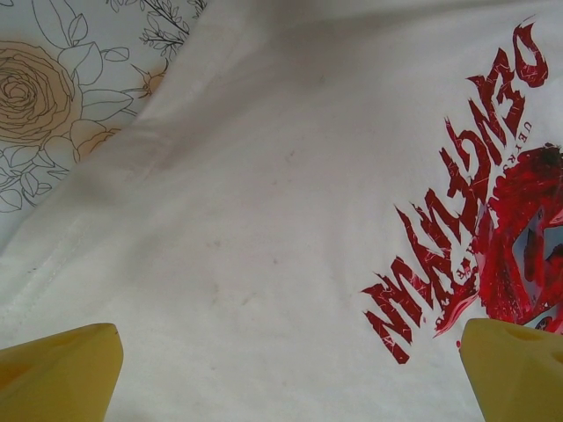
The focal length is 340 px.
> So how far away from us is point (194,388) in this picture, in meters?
Its depth is about 0.172 m.
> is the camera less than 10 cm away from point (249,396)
no
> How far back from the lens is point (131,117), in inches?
The depth is 5.8 in.
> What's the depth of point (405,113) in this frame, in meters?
Roughly 0.208 m from the viewpoint.
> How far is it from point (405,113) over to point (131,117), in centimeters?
About 15.4 cm.
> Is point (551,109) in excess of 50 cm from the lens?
no
